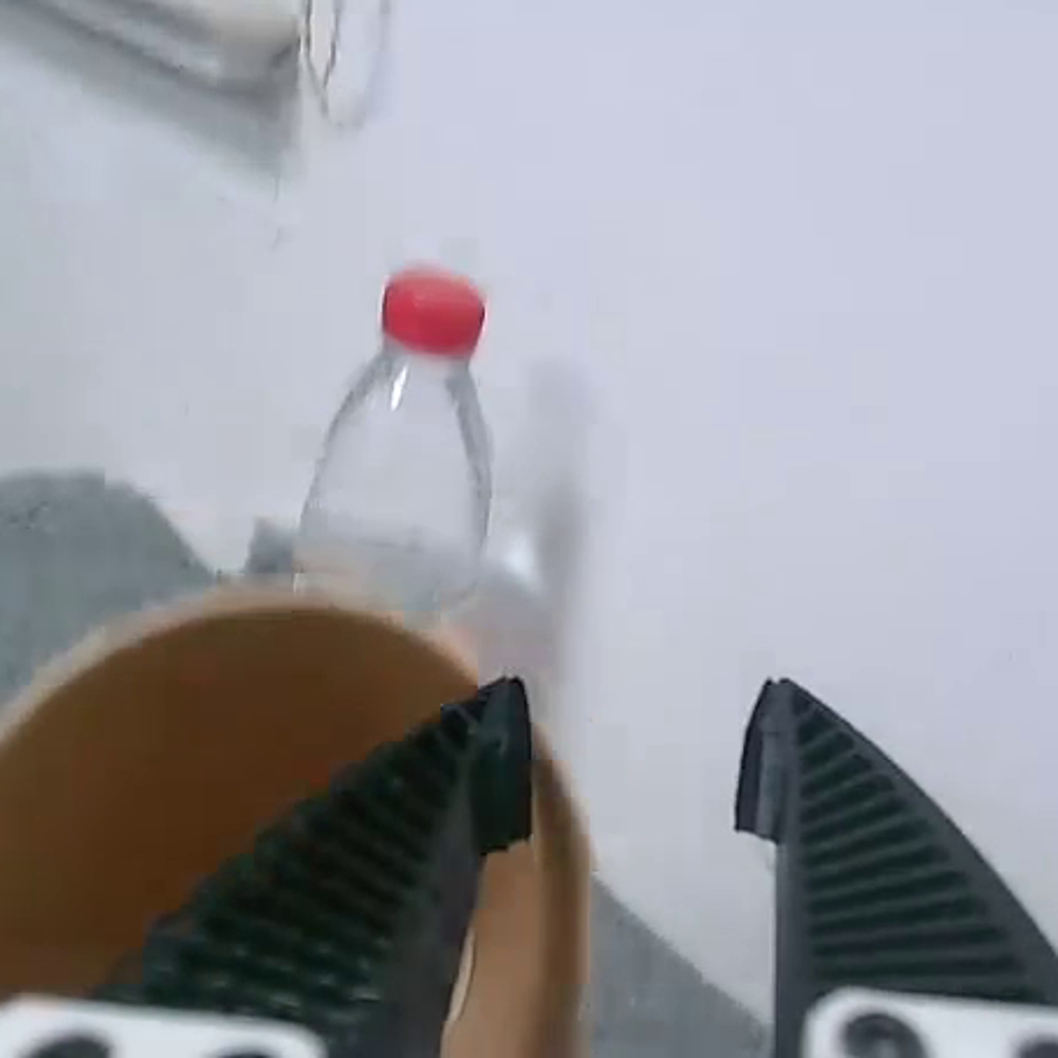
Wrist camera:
(1) Any idea how wide the red cap is?
A) 0.029 metres
B) 0.052 metres
Solution: A
